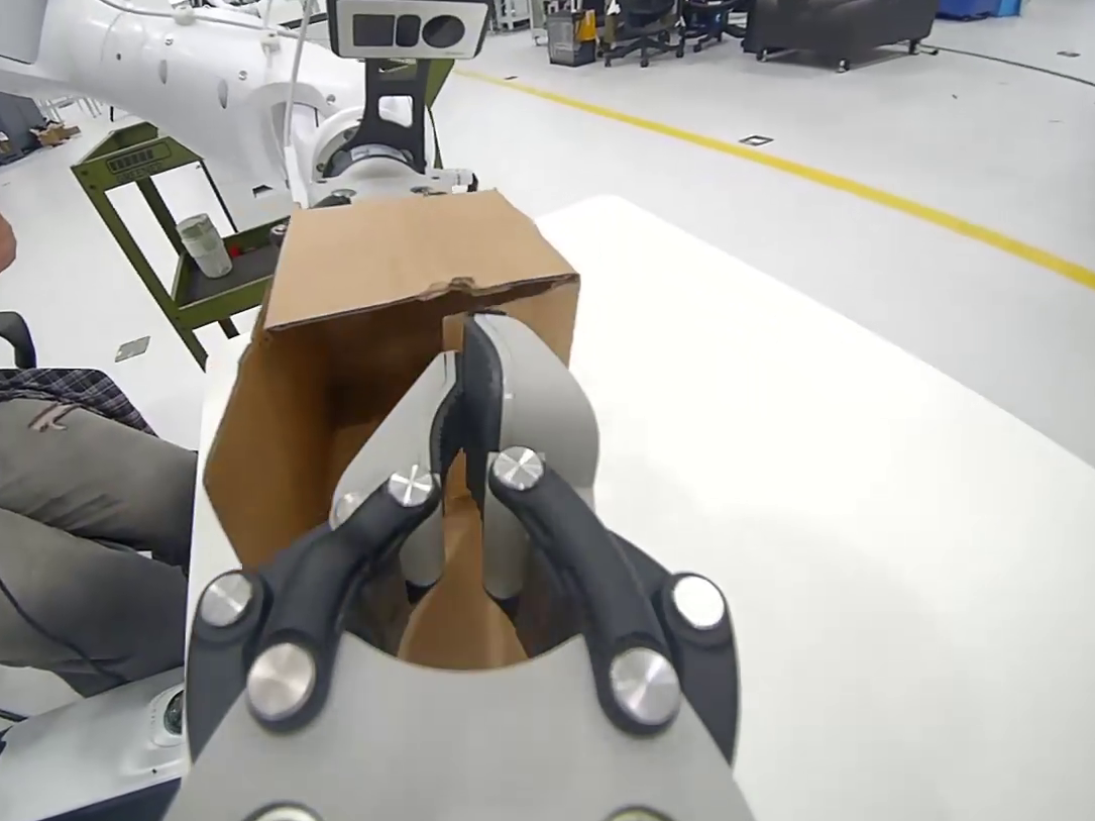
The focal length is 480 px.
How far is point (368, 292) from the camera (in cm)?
12.3
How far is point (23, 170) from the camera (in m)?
4.034
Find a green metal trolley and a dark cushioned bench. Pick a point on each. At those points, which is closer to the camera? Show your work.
Green metal trolley: pixel (142, 165), depth ~ 77.0 cm
Dark cushioned bench: pixel (849, 3), depth ~ 293.2 cm
Compare the depths: 77.0 < 293.2
Closer: green metal trolley
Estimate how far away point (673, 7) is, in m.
3.746
